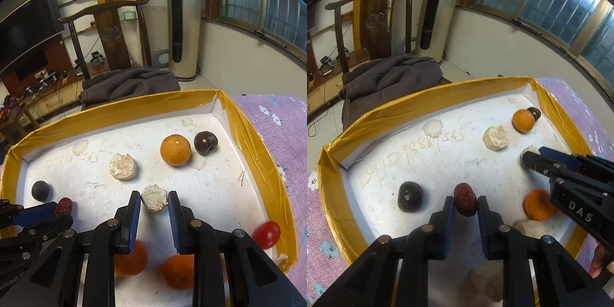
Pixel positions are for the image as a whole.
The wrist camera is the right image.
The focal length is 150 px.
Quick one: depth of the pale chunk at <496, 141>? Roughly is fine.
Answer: 15 centimetres
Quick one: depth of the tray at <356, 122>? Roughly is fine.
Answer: 9 centimetres
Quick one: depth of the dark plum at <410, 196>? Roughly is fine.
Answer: 10 centimetres
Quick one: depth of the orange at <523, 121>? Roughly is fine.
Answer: 17 centimetres
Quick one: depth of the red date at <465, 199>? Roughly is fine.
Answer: 11 centimetres
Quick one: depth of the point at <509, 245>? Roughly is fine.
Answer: 6 centimetres
